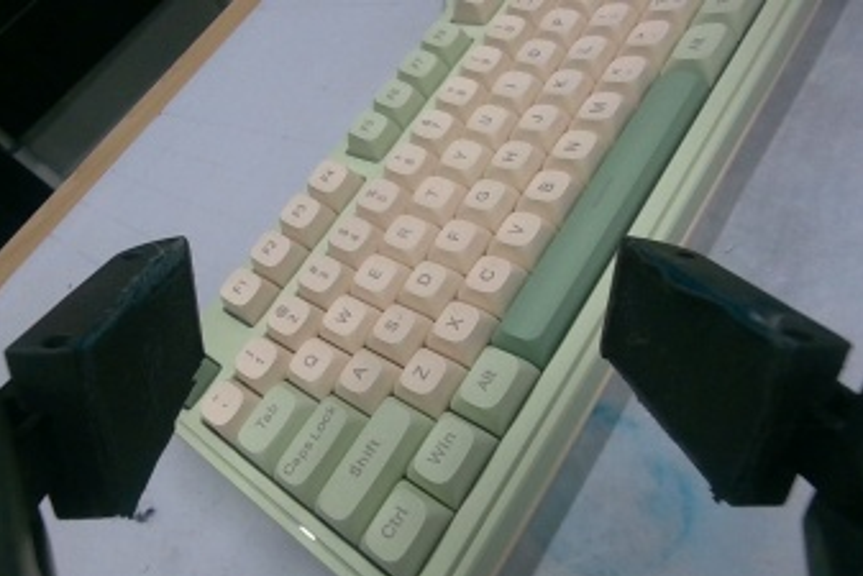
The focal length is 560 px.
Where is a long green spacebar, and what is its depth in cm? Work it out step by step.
Location: (551, 295)
Edge pixels: (580, 200), (626, 228)
Apparent size = √((626 − 580)² + (228 − 200)²) = 54 px
True size ≈ 1.6 cm
Distance = focal length × true size ÷ apparent size = 560 × 1.6 ÷ 54 = 16.6 cm
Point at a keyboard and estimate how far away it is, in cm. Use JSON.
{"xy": [405, 375], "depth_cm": 17.0}
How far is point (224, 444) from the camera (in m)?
0.19
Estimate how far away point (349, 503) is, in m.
0.15
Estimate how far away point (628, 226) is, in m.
0.17
